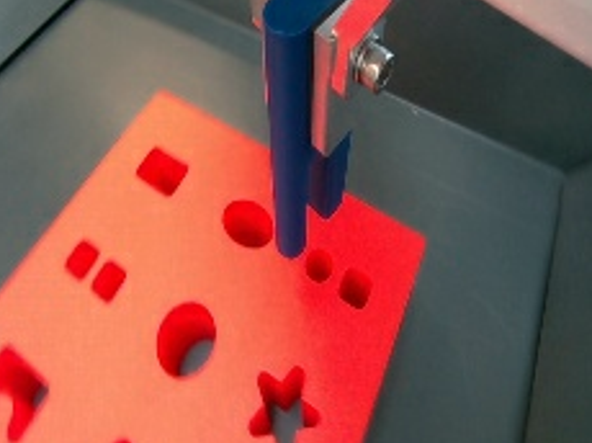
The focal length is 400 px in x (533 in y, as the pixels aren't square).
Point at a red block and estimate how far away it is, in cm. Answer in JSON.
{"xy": [163, 397], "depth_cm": 22.3}
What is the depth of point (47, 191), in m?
0.352
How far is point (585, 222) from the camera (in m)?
0.294
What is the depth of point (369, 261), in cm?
25.7
